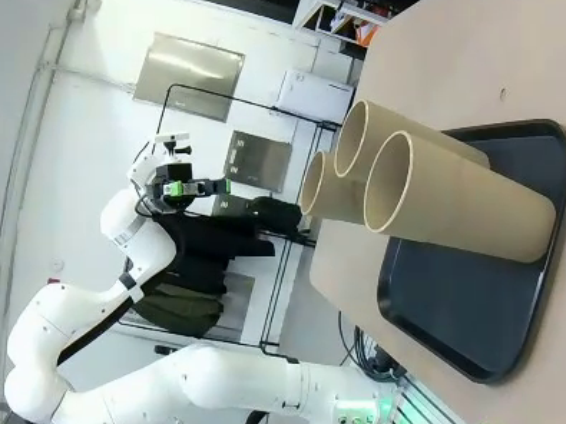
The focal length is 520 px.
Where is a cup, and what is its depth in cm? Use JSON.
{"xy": [427, 194], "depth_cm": 38.2}
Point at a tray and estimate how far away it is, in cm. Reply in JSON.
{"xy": [466, 304], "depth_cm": 55.4}
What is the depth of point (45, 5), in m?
3.27
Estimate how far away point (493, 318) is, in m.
0.50
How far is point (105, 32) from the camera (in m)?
3.85
